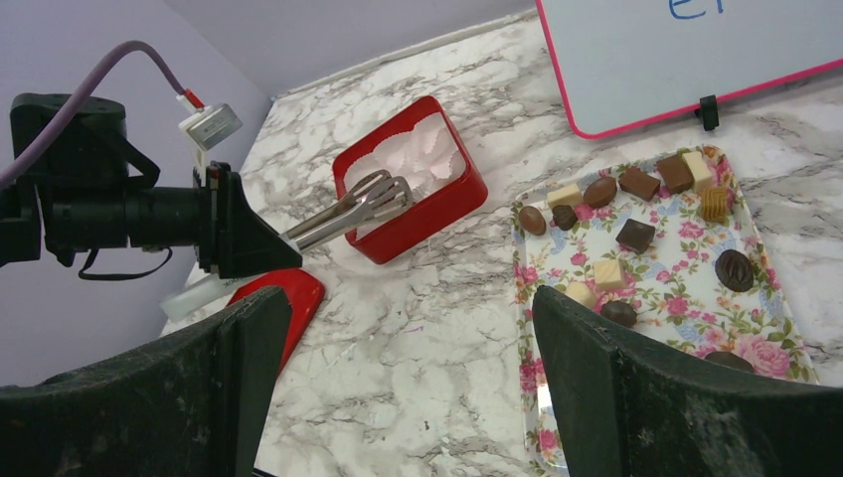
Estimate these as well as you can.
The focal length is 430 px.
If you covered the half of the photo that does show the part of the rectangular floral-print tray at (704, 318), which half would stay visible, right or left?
left

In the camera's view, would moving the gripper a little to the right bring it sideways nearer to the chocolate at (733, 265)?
yes

